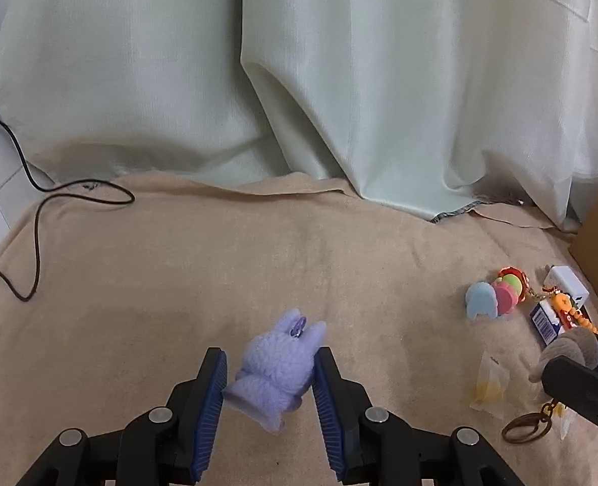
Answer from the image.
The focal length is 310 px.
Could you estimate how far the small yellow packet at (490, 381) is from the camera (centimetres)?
The small yellow packet at (490, 381) sits about 18.4cm away.

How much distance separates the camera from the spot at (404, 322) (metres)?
Approximately 0.223m.

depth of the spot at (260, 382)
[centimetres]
Its depth is about 9.8cm.

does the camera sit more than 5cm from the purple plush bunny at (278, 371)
Yes.

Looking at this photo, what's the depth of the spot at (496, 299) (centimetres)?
I'd estimate 22.0cm.

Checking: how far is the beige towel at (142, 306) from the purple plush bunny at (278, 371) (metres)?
Just about 0.164m.

